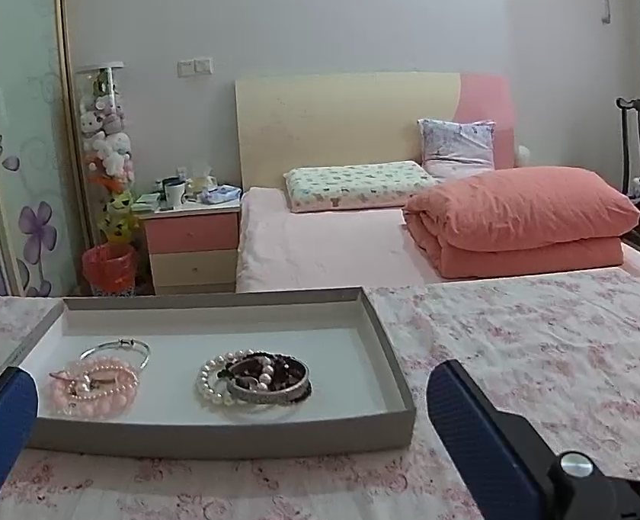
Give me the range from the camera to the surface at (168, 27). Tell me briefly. Approximately 6.8 ft.
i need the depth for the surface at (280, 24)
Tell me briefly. About 7.0 ft.
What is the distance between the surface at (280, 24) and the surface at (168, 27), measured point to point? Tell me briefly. It comes to 1.9 ft.
